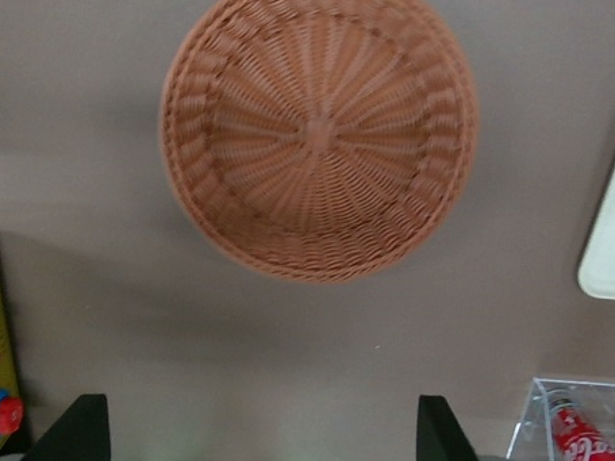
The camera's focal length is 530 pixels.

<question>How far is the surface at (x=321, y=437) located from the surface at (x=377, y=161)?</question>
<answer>37.9 centimeters.</answer>
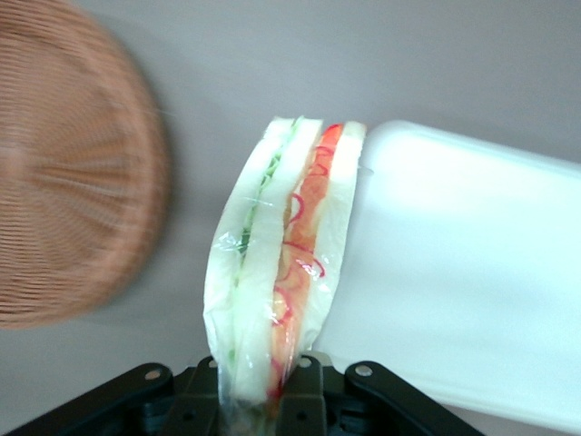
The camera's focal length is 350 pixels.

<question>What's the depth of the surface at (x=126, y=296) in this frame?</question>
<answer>36.1 centimeters.</answer>
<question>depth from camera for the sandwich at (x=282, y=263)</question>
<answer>12.6 centimeters.</answer>
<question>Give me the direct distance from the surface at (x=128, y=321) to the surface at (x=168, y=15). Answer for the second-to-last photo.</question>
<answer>34.4 centimeters.</answer>
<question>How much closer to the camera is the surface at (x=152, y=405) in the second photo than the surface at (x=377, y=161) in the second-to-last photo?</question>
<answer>42.9 centimeters.</answer>
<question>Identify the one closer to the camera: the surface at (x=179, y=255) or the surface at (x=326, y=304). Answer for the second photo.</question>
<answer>The surface at (x=326, y=304).</answer>
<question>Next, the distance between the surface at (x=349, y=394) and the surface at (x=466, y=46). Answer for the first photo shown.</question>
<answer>42.6 centimeters.</answer>
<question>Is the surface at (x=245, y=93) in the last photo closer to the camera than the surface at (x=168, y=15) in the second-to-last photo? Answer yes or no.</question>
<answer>Yes.</answer>
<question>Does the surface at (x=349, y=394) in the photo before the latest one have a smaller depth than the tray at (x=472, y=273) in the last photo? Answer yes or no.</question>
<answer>No.</answer>
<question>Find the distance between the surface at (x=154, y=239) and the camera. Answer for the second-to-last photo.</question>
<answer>58.1 centimeters.</answer>
